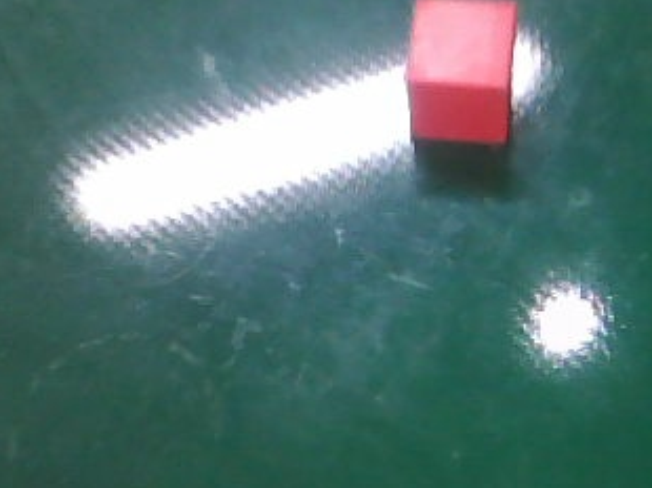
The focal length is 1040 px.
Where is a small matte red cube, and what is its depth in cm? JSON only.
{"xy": [461, 47], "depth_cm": 34.6}
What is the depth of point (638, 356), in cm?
33.8
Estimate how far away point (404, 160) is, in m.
0.369
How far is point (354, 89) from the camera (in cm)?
38.1
